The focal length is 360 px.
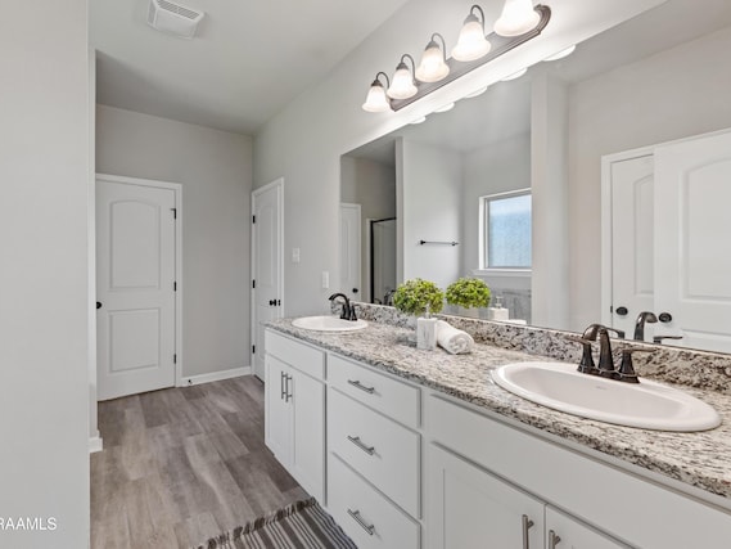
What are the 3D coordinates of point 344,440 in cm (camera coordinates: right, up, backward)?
(-9, -71, -152)

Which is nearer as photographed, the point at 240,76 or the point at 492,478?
the point at 492,478

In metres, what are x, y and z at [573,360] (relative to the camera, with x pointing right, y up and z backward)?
(0.74, -0.31, -1.31)

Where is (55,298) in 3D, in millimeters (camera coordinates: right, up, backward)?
(-853, -67, -957)

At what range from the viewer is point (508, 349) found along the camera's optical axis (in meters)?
1.54

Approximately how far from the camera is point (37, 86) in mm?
929

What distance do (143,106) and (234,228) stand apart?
138 cm

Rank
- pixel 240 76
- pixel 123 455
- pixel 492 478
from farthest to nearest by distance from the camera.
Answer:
1. pixel 240 76
2. pixel 123 455
3. pixel 492 478

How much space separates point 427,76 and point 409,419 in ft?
5.11

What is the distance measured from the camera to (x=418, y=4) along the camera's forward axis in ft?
6.37

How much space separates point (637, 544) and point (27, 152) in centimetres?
165

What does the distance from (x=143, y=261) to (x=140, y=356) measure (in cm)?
91

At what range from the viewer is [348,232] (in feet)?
8.31

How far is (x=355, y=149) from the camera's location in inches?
94.8

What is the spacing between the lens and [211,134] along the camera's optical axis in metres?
3.78

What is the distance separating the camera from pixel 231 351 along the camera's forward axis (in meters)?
3.92

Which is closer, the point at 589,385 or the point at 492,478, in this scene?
the point at 492,478

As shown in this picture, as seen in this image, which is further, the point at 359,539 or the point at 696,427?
the point at 359,539

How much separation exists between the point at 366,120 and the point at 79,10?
1598mm

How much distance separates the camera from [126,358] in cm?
329

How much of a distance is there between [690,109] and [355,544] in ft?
6.33

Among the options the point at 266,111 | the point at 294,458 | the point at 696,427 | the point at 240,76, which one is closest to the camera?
the point at 696,427

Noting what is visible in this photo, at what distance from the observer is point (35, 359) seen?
0.94 m
